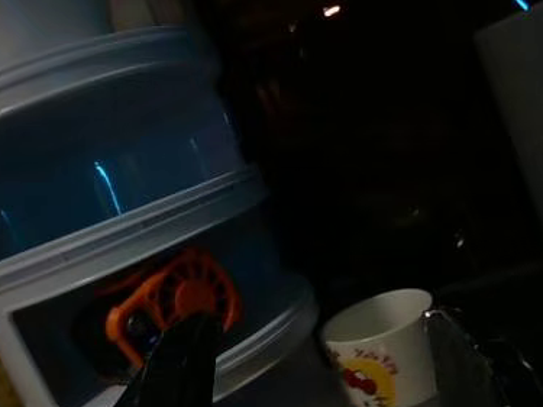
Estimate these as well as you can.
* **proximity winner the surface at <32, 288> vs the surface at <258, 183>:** the surface at <32, 288>
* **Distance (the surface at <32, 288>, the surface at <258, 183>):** 169 millimeters
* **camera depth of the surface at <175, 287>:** 382 millimeters
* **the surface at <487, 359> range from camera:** 80 millimeters
